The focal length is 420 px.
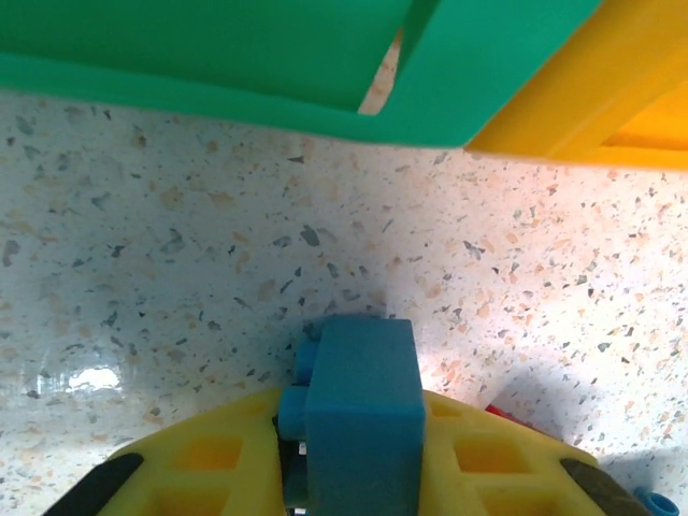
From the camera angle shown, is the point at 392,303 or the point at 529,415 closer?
the point at 392,303

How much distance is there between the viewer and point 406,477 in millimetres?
70

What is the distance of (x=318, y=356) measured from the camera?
0.080m

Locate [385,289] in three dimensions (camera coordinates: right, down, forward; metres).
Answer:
(0.010, 0.007, 0.097)

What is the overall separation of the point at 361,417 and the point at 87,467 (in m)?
0.067

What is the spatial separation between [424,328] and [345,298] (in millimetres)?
23

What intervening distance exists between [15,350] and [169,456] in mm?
41

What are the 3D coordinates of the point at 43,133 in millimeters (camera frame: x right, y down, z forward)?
(-51, -21, 70)

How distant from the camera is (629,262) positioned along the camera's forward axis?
117 mm

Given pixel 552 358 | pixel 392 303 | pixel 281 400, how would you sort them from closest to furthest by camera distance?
1. pixel 281 400
2. pixel 392 303
3. pixel 552 358

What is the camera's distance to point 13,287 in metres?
0.075

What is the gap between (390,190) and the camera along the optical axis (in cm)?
9.0

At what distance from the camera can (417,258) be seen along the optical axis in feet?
0.319

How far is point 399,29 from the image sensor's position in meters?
0.042

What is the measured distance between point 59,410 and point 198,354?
2.9cm

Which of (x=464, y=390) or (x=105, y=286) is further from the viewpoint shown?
(x=464, y=390)

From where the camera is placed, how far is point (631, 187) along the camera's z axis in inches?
4.29

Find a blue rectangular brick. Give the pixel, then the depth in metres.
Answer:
(360, 419), 0.066 metres
